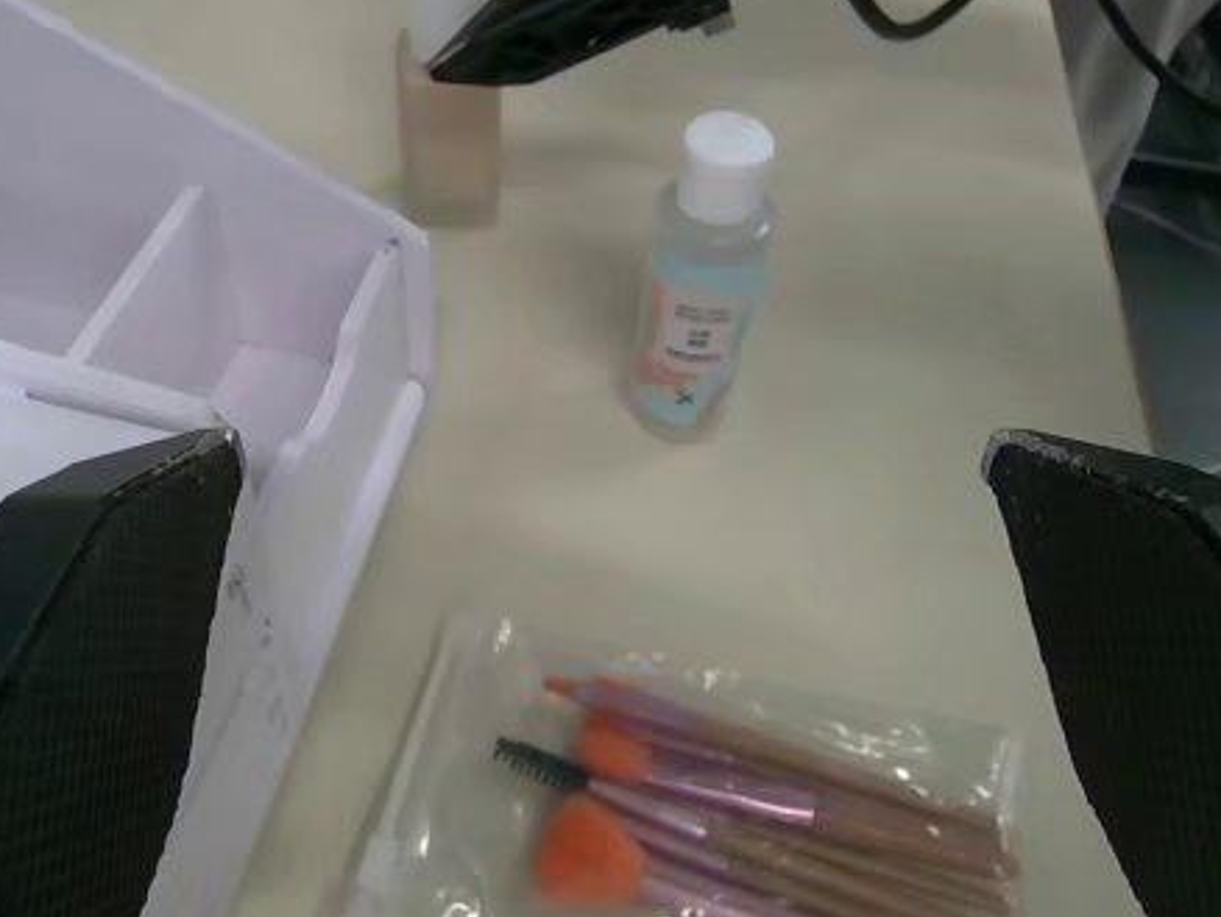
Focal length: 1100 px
Which direction, left or right, would the white-capped bottle at (715, 216) need to go to end up on the other side of the beige bottle at (447, 121) as seen by the camera?

left

Which way, right or left in the camera view, would the white-capped bottle at (715, 216) need to slide to close the horizontal gap with the beige bottle at (447, 121)?

left

